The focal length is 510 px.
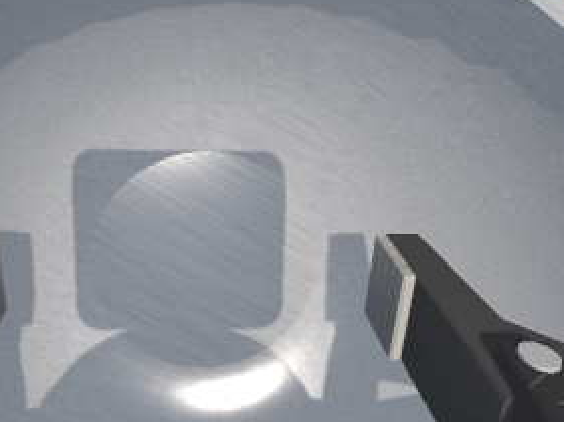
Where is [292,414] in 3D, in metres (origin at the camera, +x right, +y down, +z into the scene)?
(0.001, 0.052, 0.140)

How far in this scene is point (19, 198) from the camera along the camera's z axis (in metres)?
0.11

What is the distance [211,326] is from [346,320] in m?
0.04

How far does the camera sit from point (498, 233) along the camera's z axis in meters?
0.12

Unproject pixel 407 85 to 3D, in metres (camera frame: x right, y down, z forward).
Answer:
(0.024, -0.025, 0.107)

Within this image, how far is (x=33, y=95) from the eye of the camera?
92mm

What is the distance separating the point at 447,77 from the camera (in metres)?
0.10

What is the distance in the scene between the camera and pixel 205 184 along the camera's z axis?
124 millimetres

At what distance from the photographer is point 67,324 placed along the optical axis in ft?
0.40

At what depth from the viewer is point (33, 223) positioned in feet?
0.37

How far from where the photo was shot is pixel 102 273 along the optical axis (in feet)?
0.41

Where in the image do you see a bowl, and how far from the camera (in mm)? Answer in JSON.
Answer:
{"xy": [217, 255], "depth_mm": 129}
